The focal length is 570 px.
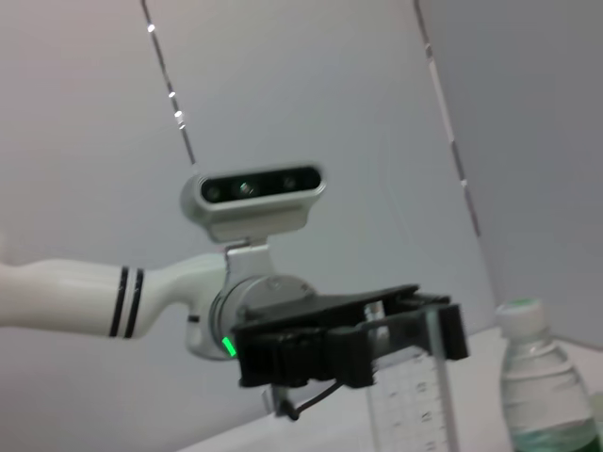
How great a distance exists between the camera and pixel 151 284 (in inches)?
18.90

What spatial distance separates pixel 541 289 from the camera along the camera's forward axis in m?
0.82

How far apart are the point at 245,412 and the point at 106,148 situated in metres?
0.44

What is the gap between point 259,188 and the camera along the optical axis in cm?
36.6

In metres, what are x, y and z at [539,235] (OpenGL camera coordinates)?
(0.314, -0.012, -0.781)

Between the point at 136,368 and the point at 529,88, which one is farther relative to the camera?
the point at 136,368

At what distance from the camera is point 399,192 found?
2.990 ft

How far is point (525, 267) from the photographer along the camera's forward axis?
0.84m

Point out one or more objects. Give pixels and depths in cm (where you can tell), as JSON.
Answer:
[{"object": "ruler", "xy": [415, 396]}, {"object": "bottle", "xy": [537, 378], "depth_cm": 39.8}]

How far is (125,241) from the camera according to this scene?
2.701 feet

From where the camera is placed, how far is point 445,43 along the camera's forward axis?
2.813ft

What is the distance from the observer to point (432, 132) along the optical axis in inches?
36.27

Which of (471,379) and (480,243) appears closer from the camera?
(471,379)

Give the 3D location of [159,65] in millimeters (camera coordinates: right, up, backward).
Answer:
(-215, 235, -831)

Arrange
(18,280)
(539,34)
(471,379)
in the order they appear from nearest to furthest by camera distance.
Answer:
(18,280)
(539,34)
(471,379)

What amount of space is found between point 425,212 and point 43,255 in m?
0.57

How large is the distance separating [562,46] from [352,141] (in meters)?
0.34

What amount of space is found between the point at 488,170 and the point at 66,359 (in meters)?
0.66
